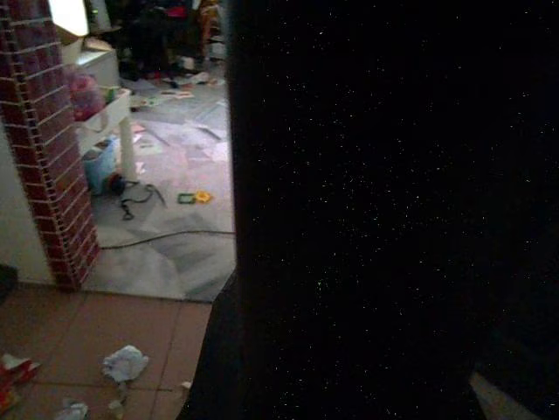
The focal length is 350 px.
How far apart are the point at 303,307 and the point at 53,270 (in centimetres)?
111.3

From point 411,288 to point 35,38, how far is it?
2.982 ft

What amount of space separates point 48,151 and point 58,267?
0.340 meters

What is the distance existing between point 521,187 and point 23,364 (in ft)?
3.454

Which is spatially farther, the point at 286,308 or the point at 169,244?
the point at 169,244

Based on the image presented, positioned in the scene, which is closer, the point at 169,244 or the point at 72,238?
the point at 72,238

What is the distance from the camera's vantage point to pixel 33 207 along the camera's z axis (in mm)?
853

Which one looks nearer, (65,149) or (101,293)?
(65,149)

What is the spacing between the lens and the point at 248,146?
0.055 metres

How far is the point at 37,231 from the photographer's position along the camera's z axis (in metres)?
0.901

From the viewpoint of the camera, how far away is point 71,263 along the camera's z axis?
95.5 cm

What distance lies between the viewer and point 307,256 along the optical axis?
0.061 meters

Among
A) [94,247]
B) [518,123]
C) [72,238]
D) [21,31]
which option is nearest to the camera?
[518,123]

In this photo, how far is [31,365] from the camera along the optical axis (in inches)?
32.41

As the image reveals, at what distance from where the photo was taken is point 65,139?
0.864 m

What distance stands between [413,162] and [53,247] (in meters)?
1.064

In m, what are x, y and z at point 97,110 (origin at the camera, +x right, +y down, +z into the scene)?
(-0.557, -0.290, 1.083)

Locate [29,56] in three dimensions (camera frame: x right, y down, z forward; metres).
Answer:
(-0.498, -0.296, 0.707)

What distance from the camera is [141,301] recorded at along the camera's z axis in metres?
1.004

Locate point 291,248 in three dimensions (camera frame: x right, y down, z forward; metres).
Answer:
(0.002, 0.007, 0.061)

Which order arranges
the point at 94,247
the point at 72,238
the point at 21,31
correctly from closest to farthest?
the point at 21,31
the point at 72,238
the point at 94,247

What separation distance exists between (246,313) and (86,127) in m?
1.123

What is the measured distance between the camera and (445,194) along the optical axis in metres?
0.055
